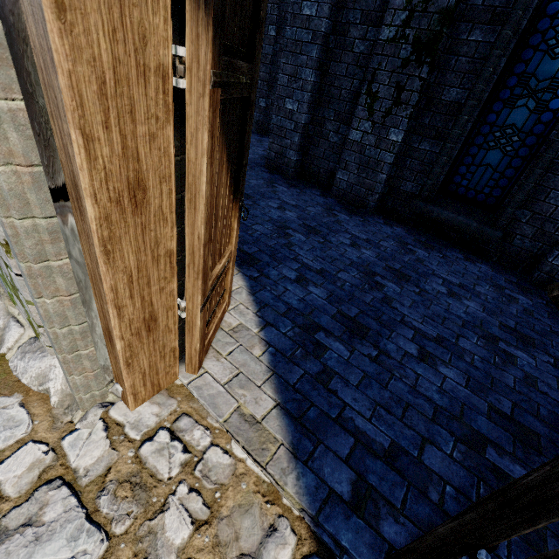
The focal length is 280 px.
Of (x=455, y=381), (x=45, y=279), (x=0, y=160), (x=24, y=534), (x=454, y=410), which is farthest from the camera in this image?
(x=455, y=381)

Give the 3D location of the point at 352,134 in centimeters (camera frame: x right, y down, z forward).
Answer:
(139, -278, 534)

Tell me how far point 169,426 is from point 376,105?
222 inches

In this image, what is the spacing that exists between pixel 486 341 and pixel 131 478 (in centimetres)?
349

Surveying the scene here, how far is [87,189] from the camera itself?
963 millimetres

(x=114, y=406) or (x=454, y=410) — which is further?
(x=454, y=410)

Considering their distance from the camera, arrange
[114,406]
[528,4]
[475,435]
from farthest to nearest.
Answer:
[528,4] → [475,435] → [114,406]

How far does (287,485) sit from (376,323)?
5.90ft

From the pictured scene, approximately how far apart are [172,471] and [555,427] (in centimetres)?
301

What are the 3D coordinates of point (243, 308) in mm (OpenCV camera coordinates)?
(-354, 286, 2732)

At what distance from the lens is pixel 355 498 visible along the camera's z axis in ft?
5.38

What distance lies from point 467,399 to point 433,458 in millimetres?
749

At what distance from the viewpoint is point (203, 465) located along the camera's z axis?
1638 mm

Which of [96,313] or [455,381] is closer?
[96,313]

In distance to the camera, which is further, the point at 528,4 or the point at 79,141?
the point at 528,4

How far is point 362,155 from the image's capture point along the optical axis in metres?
5.38

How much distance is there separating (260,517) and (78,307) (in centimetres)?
143

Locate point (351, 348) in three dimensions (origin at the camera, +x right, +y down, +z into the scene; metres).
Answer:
(0.67, 0.64, 2.59)

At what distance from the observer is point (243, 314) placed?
2676mm

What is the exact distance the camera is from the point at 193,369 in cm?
202

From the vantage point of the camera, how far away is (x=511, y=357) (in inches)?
116

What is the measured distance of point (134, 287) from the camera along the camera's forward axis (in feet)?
4.35

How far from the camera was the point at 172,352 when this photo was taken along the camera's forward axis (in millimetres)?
1822
